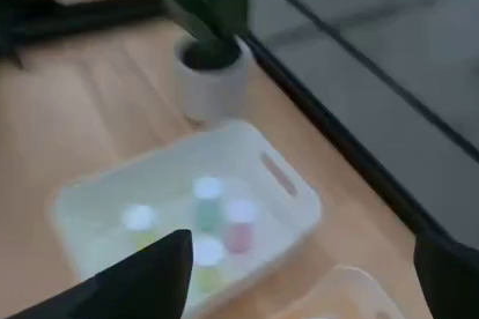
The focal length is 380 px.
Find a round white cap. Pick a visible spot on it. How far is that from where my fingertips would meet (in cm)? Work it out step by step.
Where the fingertips would meet: pixel (300, 253), depth: about 10.9 cm
Round white cap: pixel (139, 215), depth: about 31.8 cm
Forward = object depth - fingertip depth = 31.8 - 10.9 = 20.9 cm
Right of the fingertips: about -11.6 cm
Down from the fingertips: about 0.4 cm
Distance = sqrt(forward^2 + right^2 + down^2) = sqrt(20.9^2 + (-11.6)^2 + 0.4^2) = 23.9 cm
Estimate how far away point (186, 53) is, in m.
0.44
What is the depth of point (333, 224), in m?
0.41
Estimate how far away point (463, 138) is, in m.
1.81
